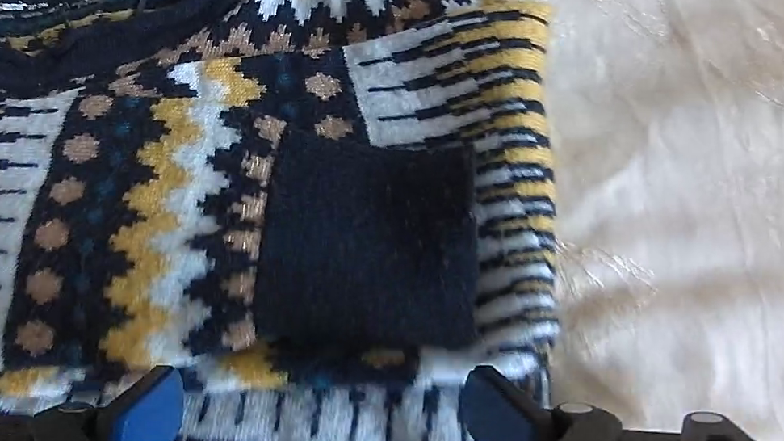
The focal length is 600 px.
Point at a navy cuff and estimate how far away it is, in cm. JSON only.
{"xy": [367, 244], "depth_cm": 18.6}
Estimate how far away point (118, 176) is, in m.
0.198
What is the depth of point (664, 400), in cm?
16.7
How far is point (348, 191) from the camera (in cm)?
19.4
